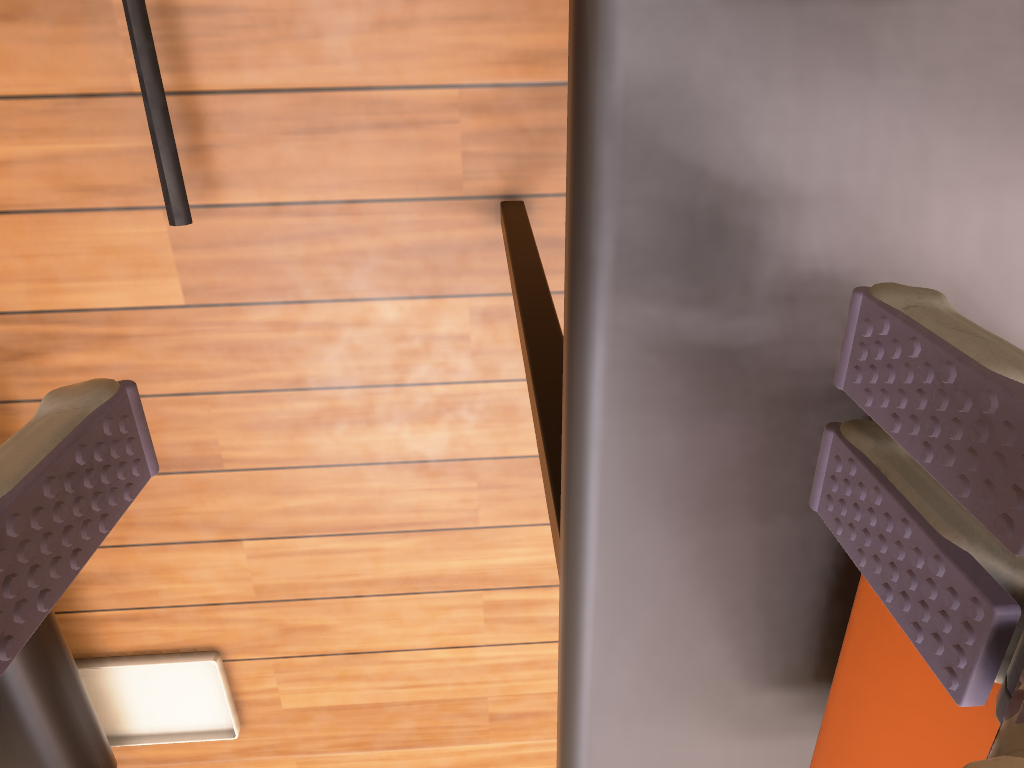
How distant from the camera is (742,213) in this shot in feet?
0.464

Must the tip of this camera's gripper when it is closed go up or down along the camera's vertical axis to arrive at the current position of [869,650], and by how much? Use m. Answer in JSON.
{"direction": "down", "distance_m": 0.053}

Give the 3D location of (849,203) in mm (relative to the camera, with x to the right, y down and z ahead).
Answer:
(65, -35, 142)

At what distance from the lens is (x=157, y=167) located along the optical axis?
0.792 meters

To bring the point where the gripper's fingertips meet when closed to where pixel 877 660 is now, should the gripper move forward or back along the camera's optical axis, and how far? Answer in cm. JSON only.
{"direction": "forward", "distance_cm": 2.5}

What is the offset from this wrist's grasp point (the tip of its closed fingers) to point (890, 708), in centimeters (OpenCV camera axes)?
(8.2, 6.2, 2.1)

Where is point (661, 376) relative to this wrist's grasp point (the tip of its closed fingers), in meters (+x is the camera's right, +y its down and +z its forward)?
(0.035, -0.007, 0.027)

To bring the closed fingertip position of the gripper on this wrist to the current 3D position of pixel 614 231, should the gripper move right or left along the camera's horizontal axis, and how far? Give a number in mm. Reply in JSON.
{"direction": "right", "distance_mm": 23}

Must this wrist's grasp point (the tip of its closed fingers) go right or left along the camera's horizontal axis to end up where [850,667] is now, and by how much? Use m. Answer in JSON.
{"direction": "right", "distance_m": 0.081}

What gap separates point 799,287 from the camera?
0.149 meters

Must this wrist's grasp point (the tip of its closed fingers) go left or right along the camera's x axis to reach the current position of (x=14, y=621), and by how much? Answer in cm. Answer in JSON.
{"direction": "left", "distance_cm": 6.0}

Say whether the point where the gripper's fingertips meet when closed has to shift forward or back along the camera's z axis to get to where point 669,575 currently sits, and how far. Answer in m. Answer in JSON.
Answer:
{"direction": "forward", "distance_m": 0.053}

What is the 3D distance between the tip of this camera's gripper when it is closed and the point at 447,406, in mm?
924

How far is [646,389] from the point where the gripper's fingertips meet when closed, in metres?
0.043

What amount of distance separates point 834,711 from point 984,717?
5.9 centimetres

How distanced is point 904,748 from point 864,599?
0.096 feet

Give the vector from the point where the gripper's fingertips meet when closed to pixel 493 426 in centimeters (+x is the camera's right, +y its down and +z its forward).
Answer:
(-2.4, 5.7, 93.9)

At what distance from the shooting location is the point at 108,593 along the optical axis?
117.3 centimetres

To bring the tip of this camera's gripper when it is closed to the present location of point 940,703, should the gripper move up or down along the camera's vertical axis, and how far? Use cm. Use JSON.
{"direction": "down", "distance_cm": 5.4}

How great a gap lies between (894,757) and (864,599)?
0.031m
